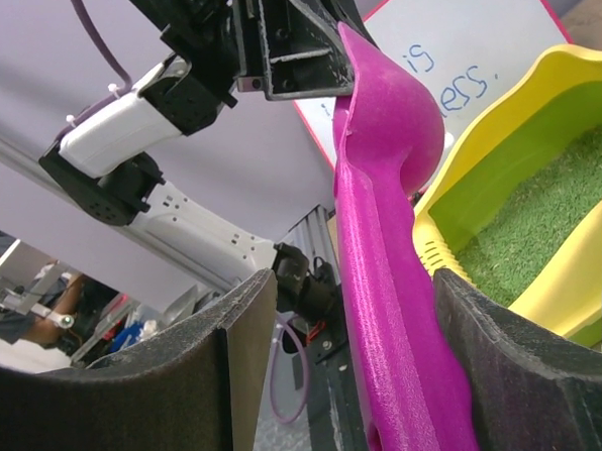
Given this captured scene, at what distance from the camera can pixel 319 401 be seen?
2.098 ft

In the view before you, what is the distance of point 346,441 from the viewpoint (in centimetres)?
56.3

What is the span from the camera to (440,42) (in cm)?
65.9

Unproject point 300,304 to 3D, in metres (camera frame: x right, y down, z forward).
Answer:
(0.001, 0.127, 0.712)

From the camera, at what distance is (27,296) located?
4.491ft

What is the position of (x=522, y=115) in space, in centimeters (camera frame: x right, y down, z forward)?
(27.7, -13.8, 51.9)

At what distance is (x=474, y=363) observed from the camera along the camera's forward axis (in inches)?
3.61

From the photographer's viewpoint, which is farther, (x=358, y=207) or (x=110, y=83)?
(x=110, y=83)

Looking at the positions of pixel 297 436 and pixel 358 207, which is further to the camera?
pixel 297 436

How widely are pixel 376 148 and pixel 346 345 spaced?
1.824 feet

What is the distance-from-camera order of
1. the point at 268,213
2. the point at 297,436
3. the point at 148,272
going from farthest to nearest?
1. the point at 148,272
2. the point at 268,213
3. the point at 297,436

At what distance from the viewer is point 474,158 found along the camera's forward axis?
1.776ft

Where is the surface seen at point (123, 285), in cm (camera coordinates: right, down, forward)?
(-42.9, 14.6, 113.3)

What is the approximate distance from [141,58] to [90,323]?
131.8 cm

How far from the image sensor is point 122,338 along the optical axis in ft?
4.764

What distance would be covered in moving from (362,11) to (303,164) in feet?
1.044

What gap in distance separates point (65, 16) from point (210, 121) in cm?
51.2

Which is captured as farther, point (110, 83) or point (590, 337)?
point (110, 83)

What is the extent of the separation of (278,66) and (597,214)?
0.269 metres

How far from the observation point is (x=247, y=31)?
281 mm

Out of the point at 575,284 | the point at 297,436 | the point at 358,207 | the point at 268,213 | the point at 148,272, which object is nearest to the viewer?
the point at 358,207

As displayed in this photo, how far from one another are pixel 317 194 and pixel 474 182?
1.523 ft

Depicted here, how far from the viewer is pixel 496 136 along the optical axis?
534 millimetres
